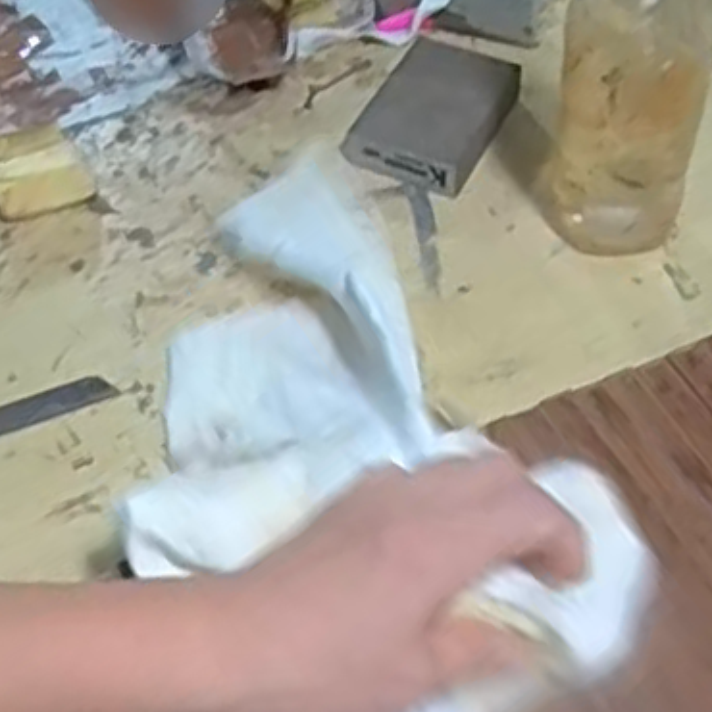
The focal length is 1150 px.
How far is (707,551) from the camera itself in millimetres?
446

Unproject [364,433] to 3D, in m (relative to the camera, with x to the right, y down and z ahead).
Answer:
(0.004, 0.033, 0.493)

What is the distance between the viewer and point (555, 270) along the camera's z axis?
62.5 cm

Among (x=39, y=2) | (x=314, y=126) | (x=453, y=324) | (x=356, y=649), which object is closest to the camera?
(x=356, y=649)

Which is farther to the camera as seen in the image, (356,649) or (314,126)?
(314,126)

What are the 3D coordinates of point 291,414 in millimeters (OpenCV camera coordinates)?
(-31, 29, 562)

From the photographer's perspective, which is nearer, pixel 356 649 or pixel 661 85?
pixel 356 649

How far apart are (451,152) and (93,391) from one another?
0.239m

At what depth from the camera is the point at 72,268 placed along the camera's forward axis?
0.634m

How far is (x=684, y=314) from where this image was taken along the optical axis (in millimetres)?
602

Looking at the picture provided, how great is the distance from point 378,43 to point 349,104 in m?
0.061

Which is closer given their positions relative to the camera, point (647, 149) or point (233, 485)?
point (233, 485)

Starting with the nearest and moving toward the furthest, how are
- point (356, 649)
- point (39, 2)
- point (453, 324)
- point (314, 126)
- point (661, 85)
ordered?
1. point (356, 649)
2. point (661, 85)
3. point (453, 324)
4. point (314, 126)
5. point (39, 2)

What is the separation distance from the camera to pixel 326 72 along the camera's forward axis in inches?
28.72

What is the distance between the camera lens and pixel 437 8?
2.409 ft

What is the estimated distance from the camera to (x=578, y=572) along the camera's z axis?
1.335 ft

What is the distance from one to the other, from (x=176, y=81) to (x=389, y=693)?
1.596ft

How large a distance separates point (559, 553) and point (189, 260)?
31.0 centimetres

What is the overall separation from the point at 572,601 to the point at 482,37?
0.441 m

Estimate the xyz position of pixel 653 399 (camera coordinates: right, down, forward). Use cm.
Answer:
(12.9, 1.9, 49.2)

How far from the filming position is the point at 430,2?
731 millimetres

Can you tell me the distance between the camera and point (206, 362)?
587 mm

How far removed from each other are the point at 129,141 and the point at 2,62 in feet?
0.448
